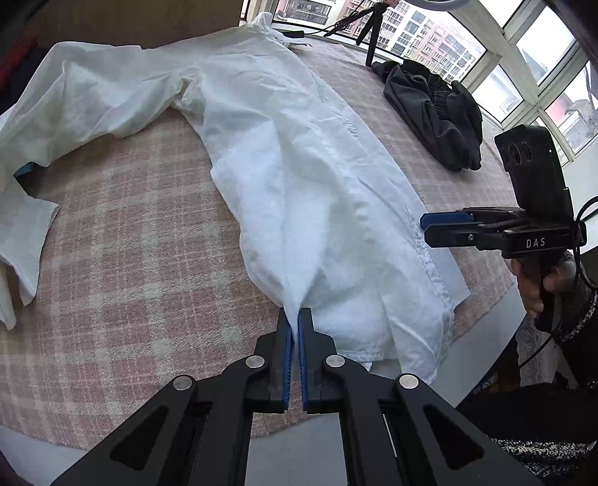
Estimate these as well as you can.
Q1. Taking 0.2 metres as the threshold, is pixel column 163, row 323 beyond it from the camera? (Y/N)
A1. N

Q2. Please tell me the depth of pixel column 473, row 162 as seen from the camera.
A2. 0.317 metres

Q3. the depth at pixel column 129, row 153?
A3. 0.164 metres

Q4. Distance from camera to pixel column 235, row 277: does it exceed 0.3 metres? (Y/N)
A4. N

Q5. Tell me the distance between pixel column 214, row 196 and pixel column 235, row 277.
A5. 0.067 metres

